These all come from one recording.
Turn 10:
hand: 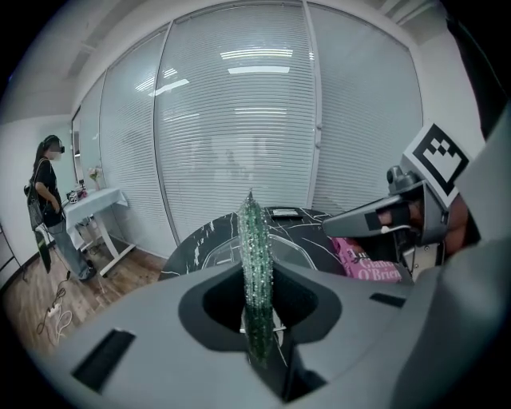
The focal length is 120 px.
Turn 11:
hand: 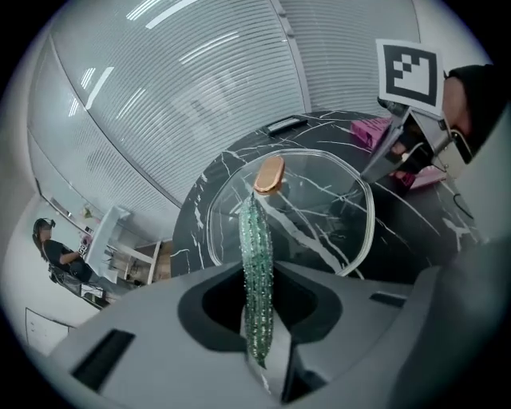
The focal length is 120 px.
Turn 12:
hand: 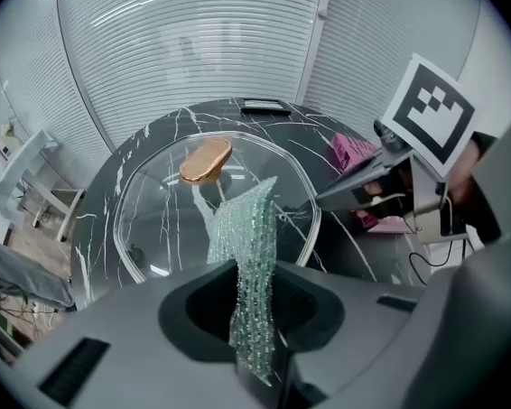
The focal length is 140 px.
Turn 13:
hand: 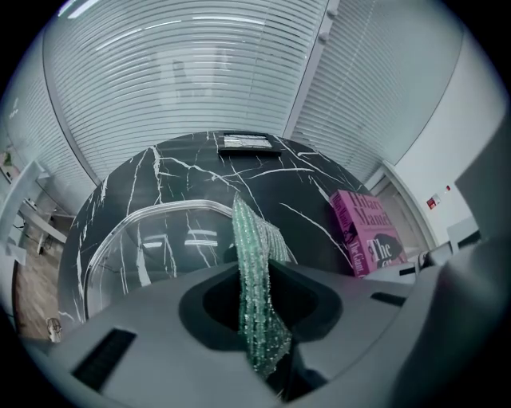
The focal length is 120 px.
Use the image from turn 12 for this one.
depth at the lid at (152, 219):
15.5 centimetres
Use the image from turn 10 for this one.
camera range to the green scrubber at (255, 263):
8.4 centimetres
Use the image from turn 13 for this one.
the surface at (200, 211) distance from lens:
16.4 centimetres
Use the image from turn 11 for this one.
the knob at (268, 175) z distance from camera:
15.8 centimetres
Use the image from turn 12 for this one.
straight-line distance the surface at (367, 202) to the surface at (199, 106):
49.8 centimetres
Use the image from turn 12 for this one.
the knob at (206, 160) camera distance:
12.8 centimetres
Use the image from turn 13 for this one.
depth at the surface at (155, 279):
10.1 centimetres
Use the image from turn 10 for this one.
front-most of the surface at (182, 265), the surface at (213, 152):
the surface at (182, 265)
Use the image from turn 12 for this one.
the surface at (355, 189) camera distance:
12.0 centimetres
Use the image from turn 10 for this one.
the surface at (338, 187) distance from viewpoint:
67.1 centimetres
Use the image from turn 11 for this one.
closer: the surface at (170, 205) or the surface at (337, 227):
the surface at (337, 227)
